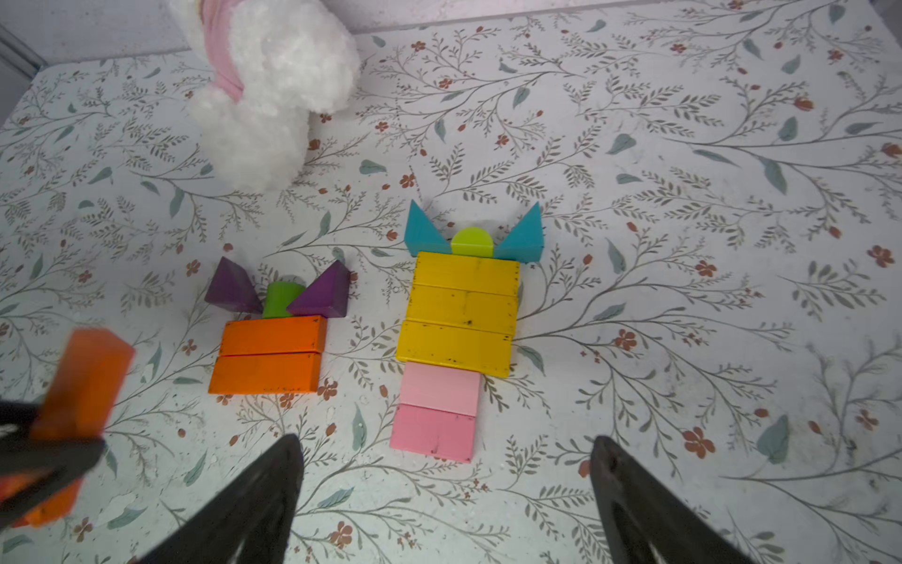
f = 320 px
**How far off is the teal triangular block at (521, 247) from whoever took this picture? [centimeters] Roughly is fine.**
26 centimeters from the camera.

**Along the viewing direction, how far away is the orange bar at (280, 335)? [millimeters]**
273 millimeters.

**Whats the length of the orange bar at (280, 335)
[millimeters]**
It's about 93 millimeters long.

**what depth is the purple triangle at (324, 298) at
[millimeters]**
Estimated at 264 millimeters.

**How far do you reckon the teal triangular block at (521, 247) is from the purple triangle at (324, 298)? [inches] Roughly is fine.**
7 inches

